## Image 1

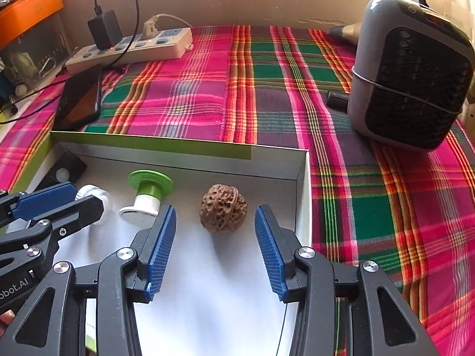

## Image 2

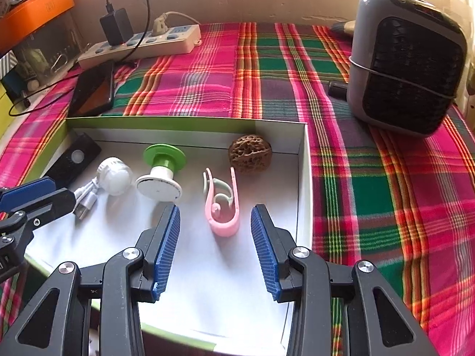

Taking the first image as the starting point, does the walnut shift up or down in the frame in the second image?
up
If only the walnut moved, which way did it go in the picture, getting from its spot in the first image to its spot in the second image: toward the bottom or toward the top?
toward the top
